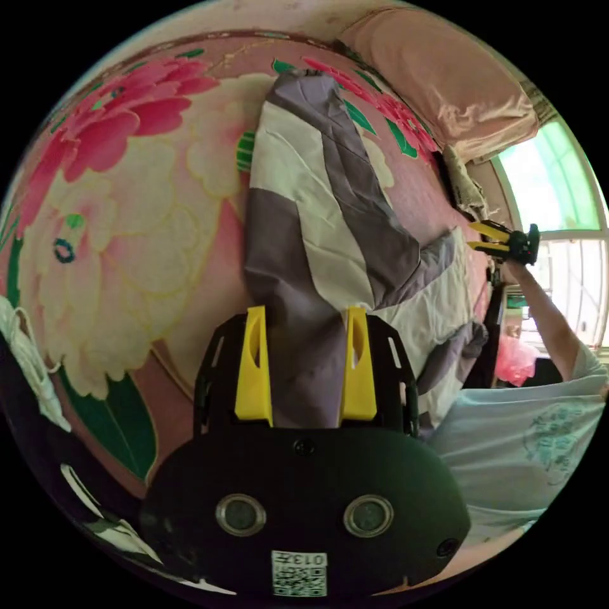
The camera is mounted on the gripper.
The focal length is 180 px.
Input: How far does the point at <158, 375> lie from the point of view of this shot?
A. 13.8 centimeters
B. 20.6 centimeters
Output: A.
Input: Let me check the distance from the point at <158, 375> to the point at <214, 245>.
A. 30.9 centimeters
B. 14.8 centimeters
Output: B.
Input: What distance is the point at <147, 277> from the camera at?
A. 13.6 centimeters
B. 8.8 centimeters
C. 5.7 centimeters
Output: A.
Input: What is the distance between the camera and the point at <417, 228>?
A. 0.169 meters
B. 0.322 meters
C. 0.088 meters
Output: B.
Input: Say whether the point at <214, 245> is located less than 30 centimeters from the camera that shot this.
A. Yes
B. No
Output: A.
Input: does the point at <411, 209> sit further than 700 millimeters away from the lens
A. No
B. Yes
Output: A.
